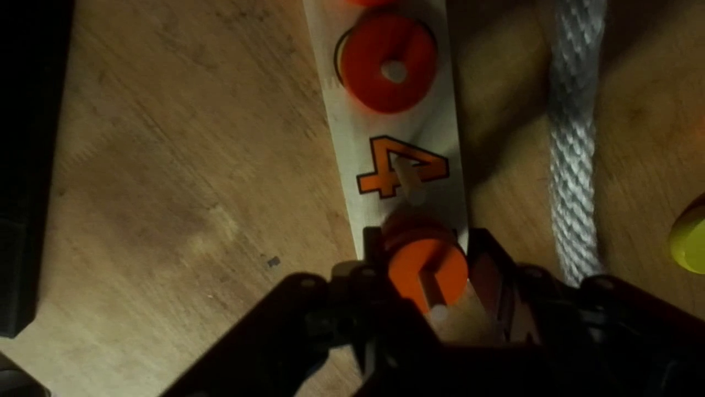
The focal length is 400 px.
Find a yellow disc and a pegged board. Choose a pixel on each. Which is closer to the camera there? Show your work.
Yellow disc: at (686, 239), depth ≈ 19.7 cm
Pegged board: at (415, 134), depth ≈ 16.9 cm
Depths: 16.9 < 19.7
Closer to the camera: pegged board
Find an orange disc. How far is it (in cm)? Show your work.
Pixel: (388, 61)
Opposite edges: (344, 46), (433, 79)
Apparent size = sqrt((433 - 344)^2 + (79 - 46)^2) = 95 px
Actual size ≈ 3.6 cm
Depth = focal length * actual size / apparent size = 400 * 3.6 / 95 = 15.2 cm
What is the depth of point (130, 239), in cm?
19.1
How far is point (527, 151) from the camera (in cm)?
18.6
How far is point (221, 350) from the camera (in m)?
0.091
